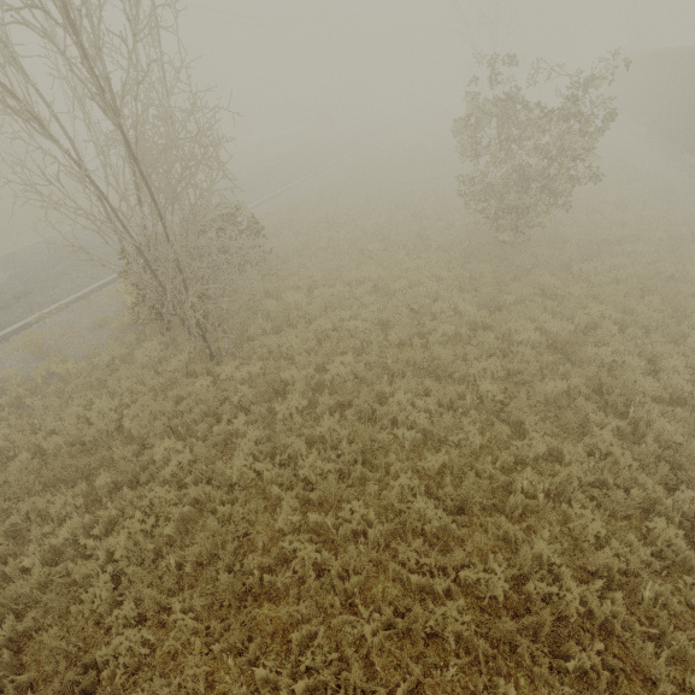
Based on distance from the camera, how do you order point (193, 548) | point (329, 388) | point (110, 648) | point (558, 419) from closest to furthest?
point (110, 648)
point (193, 548)
point (558, 419)
point (329, 388)

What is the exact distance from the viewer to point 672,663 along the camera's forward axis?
4.32 m

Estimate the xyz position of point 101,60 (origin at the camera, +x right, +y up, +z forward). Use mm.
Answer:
(-4482, 5237, 6992)

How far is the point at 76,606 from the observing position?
4.90 metres

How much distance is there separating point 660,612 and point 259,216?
1927 centimetres

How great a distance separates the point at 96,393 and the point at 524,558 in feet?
28.9

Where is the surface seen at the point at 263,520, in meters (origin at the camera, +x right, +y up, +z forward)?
(-1.32, -2.72, 6.13)

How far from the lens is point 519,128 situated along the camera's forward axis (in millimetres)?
11790

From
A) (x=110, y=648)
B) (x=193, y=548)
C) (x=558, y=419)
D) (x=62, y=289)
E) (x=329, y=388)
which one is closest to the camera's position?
(x=110, y=648)

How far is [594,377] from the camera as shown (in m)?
7.66

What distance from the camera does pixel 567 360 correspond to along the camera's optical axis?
8733 millimetres

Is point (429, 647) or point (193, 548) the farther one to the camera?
point (193, 548)

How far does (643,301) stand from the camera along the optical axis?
9774 millimetres

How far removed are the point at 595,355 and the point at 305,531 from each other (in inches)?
263

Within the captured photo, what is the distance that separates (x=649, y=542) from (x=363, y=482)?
13.7ft

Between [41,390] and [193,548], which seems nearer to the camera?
[193,548]

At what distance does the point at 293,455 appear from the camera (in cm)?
679

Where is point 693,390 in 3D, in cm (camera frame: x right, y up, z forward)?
(668, -83, 737)

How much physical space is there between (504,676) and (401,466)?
2817 mm

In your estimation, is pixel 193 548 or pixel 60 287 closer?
pixel 193 548

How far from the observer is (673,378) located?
745 centimetres

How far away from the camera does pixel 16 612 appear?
17.6ft

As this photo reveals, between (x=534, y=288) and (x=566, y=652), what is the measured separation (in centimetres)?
927
